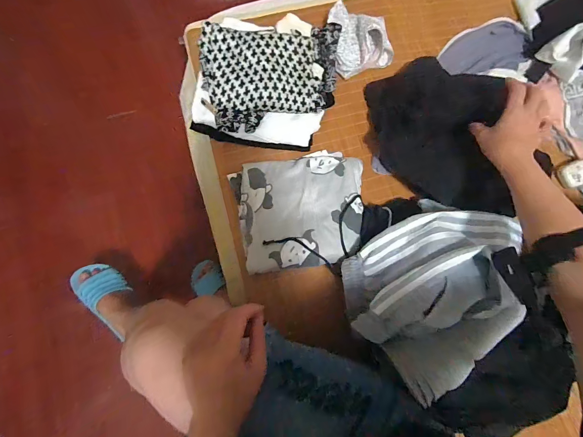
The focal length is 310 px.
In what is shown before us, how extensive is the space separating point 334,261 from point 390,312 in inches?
5.90

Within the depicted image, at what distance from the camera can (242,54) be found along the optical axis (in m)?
0.56

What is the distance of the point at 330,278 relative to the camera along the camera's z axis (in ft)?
1.90

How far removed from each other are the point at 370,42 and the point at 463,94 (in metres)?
0.23

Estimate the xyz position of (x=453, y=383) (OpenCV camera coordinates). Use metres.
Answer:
(0.233, 0.237, 0.451)

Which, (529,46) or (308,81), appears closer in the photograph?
(308,81)

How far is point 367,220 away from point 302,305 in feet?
0.66

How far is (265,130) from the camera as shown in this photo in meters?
0.60

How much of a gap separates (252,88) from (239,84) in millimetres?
23

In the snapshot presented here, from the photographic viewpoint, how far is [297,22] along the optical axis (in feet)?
1.88

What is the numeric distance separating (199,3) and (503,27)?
1503 mm

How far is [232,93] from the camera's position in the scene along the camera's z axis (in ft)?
1.82

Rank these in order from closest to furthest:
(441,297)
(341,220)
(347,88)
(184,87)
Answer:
(441,297) < (341,220) < (347,88) < (184,87)

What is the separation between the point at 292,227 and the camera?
0.56 metres

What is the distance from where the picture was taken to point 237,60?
0.56 meters

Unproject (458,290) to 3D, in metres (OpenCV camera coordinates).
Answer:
(0.235, 0.100, 0.438)

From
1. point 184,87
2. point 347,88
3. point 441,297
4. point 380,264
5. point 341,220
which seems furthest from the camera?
point 184,87

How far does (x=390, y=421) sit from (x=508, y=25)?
2.824 feet

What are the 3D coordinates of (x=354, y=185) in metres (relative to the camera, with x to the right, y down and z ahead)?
(0.124, -0.064, 0.610)

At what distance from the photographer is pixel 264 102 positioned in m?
0.57

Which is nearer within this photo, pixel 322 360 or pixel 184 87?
pixel 322 360

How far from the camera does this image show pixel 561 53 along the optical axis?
0.63 metres

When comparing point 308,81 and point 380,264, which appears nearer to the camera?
point 380,264
